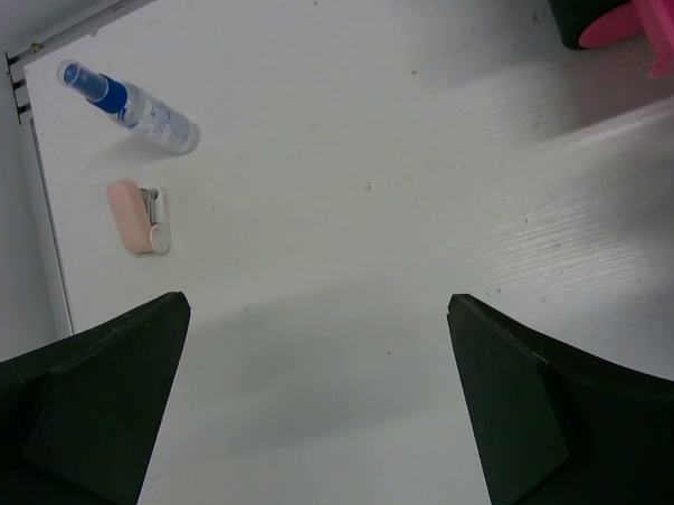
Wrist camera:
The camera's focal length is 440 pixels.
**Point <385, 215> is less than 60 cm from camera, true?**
Yes.

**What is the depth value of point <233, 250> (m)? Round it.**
About 0.37 m.

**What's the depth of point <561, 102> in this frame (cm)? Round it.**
About 32 cm.

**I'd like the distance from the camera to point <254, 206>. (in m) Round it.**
About 0.37 m.

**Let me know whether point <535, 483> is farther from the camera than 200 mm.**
No.

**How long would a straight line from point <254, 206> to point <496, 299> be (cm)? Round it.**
About 21 cm.

